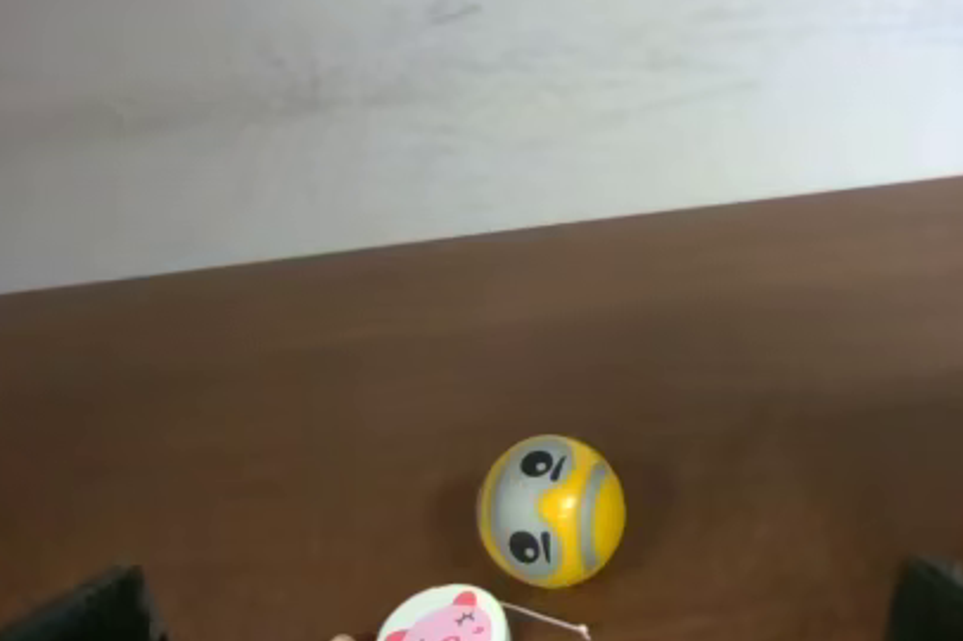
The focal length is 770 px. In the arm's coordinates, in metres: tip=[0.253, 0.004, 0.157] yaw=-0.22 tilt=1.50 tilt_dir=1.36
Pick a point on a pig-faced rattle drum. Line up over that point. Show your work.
Pig-faced rattle drum: at (442, 639)
Where the gripper would land: below the picture
Gap right in the picture ≈ -0.051 m
Gap up in the picture ≈ 0.123 m
Picture right, in the arm's axes = (cos(yaw), sin(yaw)) = (cos(-0.22), sin(-0.22)) = (0.976, -0.218)
Picture up, in the arm's axes = (-sin(yaw), cos(yaw)) = (0.218, 0.976)
Move = gap right · picture right + gap up · picture up = -0.051 · (0.976, -0.218) + 0.123 · (0.218, 0.976) = (-0.023, 0.131) m
Target = tip + move = (0.253, 0.004) + (-0.023, 0.131) = (0.230, 0.135) m
Length of the move = √((-0.023)² + 0.131²) = 0.133 m
Already lined up (within 0.02 m)? 0.133 ≥ 0.02, so no
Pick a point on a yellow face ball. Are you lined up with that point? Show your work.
Yellow face ball: at (553, 492)
Where the gripper would land: below the picture
Gap right in the picture ≈ -0.005 m
Gap up in the picture ≈ 0.149 m
Picture right, in the arm's axes = (cos(yaw), sin(yaw)) = (cos(-0.22), sin(-0.22)) = (0.976, -0.218)
Picture up, in the arm's axes = (-sin(yaw), cos(yaw)) = (0.218, 0.976)
Move = gap right · picture right + gap up · picture up = -0.005 · (0.976, -0.218) + 0.149 · (0.218, 0.976) = (0.028, 0.147) m
Target = tip + move = (0.253, 0.004) + (0.028, 0.147) = (0.281, 0.151) m
Length of the move = √(0.028² + 0.147²) = 0.150 m
Lined up (within 0.02 m)? 0.150 ≥ 0.02, so no
